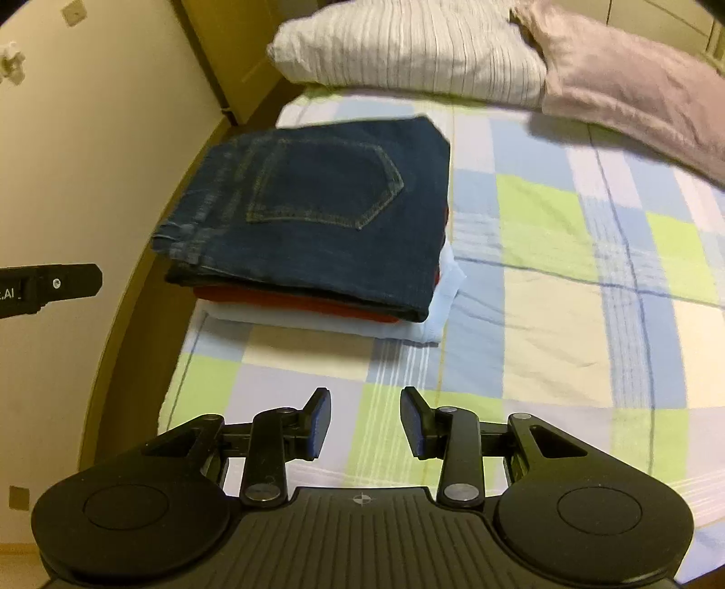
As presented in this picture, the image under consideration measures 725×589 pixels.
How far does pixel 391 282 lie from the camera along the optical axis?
28.0cm

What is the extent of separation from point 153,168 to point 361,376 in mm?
1315

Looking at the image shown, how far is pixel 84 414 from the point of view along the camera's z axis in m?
0.945

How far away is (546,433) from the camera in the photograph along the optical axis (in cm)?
7.8

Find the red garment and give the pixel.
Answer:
[290,301]

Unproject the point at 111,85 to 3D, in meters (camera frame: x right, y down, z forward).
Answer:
(-0.884, -0.832, 0.765)

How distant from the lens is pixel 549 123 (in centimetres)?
49.6

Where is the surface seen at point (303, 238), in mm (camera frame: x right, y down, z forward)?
(-45, -66, 284)

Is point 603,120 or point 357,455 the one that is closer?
point 357,455

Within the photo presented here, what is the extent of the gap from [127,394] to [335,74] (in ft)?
3.942

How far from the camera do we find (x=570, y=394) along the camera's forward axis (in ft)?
1.037

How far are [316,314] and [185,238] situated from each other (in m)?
0.157

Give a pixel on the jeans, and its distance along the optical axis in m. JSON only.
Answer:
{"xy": [317, 218], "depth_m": 0.291}

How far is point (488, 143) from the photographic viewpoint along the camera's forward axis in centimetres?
49.0

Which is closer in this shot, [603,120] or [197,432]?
[197,432]

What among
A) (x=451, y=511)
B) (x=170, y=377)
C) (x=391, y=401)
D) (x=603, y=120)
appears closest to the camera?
(x=451, y=511)

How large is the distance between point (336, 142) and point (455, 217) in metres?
0.191

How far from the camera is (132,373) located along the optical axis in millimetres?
1056

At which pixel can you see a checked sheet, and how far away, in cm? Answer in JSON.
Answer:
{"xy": [567, 272], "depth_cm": 38.0}

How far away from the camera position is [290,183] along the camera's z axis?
30.4cm
